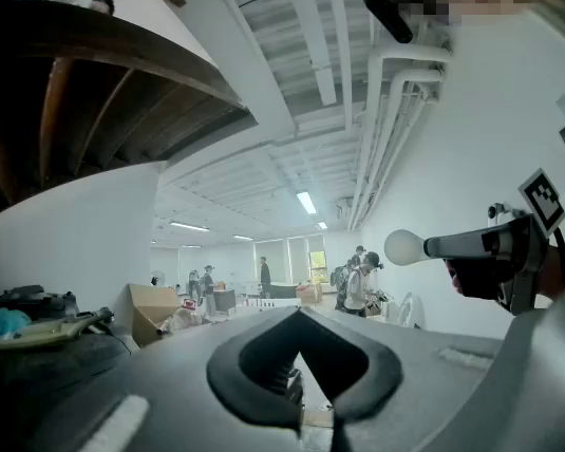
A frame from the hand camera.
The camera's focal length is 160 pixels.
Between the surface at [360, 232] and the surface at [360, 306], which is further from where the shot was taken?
The surface at [360, 232].
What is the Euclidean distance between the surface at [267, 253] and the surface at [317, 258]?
~1.65 meters.
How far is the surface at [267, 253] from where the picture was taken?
~5.31 meters.
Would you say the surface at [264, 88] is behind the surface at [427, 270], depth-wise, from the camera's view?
No.
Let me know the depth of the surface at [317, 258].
~4.95 meters.
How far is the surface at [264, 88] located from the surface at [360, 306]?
~2.45 meters.
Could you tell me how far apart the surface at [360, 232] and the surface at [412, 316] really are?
~3.65 meters.
